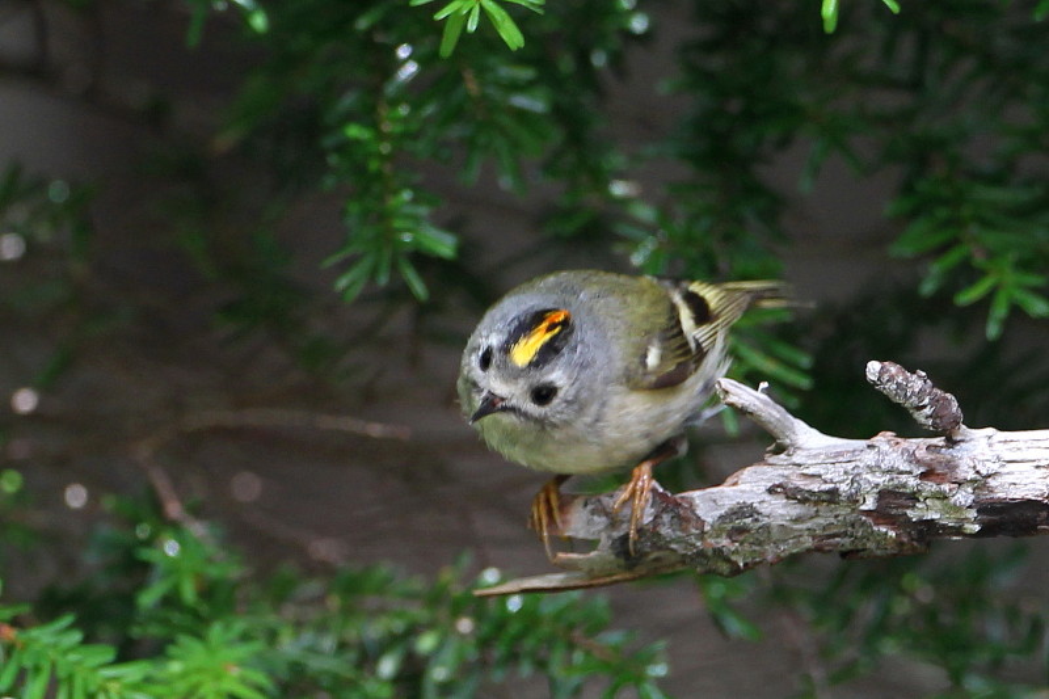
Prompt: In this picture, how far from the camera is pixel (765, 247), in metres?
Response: Roughly 0.38 m.

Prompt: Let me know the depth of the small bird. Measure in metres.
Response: Roughly 0.34 m.

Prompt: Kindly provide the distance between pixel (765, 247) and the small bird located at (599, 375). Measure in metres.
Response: Roughly 0.06 m.

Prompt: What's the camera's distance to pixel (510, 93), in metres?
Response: Roughly 0.34 m.

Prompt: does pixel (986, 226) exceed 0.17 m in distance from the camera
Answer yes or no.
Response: Yes.

